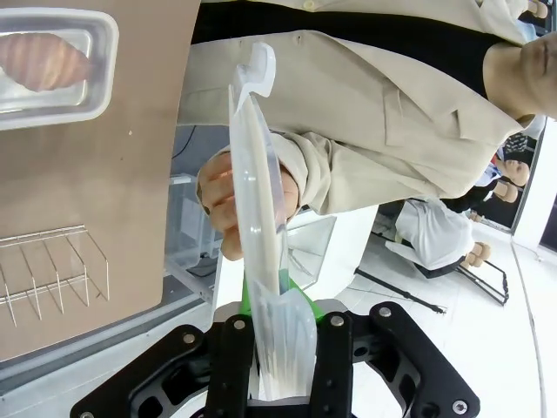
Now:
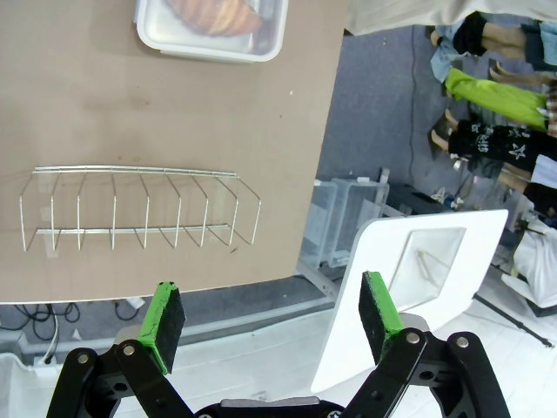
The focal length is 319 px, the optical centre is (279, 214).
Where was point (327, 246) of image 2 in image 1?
[205, 238]
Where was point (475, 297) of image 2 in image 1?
[357, 272]
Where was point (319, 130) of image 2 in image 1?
[165, 163]
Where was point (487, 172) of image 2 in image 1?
hidden
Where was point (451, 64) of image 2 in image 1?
hidden
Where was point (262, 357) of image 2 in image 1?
hidden
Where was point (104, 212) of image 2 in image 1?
out of view
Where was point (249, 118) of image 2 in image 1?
[90, 169]
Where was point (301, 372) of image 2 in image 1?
hidden
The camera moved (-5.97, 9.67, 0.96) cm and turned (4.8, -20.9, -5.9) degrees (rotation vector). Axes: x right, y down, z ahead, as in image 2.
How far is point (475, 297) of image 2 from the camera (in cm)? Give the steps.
Match in image 1: (357, 272)
Lens distortion: too large to triangulate
Estimated depth: about 146.2 cm
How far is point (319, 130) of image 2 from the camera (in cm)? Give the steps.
Match in image 1: (165, 163)
Lens distortion: too large to triangulate
Estimated depth: about 54.0 cm
